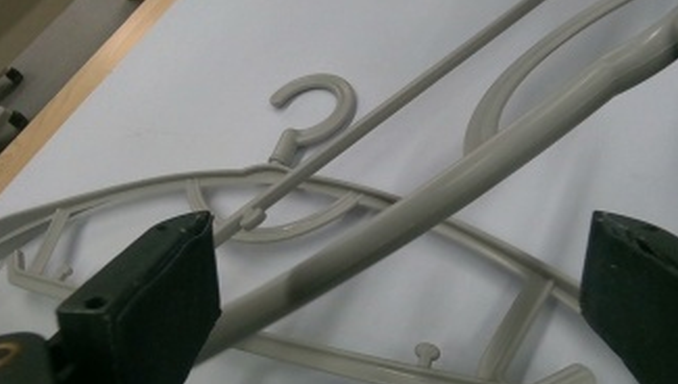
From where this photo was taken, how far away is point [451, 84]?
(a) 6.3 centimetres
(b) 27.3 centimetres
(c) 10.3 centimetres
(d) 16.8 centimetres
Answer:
(b)
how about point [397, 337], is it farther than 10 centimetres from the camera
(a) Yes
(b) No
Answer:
(a)
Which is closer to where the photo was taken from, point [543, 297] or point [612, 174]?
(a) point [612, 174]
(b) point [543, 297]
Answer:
(b)
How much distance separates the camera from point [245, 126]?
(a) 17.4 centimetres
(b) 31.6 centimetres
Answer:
(b)
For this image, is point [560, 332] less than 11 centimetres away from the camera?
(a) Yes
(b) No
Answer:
(b)
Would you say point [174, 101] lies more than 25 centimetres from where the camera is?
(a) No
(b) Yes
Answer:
(b)
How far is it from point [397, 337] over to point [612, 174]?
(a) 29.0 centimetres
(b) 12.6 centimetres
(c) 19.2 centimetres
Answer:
(b)
